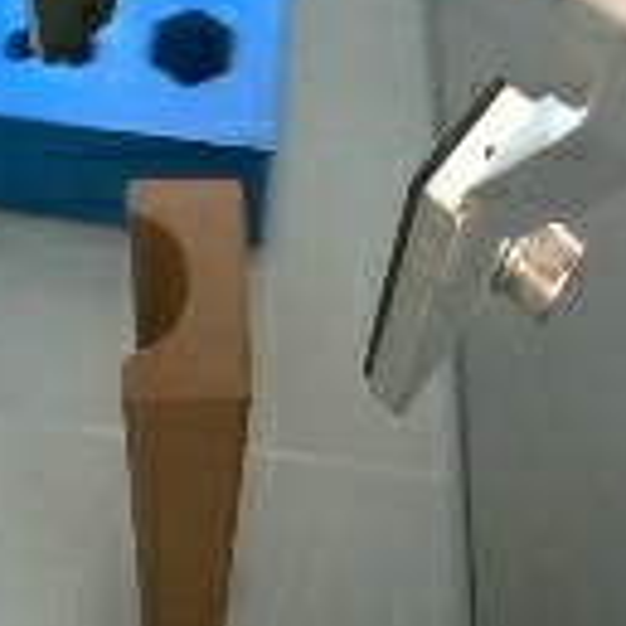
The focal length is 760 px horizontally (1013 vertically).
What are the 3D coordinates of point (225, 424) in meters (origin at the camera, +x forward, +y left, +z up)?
(0.168, 0.020, -0.019)

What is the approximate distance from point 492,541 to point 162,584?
0.460 feet

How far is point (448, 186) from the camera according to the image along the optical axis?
0.378ft

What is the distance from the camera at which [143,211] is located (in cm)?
18.0

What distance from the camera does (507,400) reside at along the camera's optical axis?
32.7 cm

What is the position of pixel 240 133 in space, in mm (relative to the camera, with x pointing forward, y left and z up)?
(336, 33, 60)

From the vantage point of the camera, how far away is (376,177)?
1.331 ft

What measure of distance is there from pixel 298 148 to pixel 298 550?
0.17 metres

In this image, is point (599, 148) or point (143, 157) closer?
point (599, 148)

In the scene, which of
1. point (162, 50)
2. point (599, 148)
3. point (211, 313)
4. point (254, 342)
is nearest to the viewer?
point (599, 148)

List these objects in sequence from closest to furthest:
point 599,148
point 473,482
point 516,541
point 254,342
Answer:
point 599,148, point 516,541, point 473,482, point 254,342

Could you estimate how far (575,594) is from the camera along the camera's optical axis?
0.915 ft

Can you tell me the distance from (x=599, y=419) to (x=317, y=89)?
207mm

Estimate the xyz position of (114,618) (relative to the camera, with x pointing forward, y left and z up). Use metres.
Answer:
(0.284, 0.077, -0.089)

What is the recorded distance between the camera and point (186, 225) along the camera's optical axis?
18.0 centimetres

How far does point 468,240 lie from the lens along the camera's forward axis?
11.7 cm

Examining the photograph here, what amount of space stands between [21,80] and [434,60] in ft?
0.77

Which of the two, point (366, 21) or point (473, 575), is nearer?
point (473, 575)

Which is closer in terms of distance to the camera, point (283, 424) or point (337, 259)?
point (283, 424)

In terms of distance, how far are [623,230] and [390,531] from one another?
0.13 meters

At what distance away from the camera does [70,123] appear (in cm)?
32.6

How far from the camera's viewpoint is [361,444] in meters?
0.34

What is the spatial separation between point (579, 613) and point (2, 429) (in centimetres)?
22.9
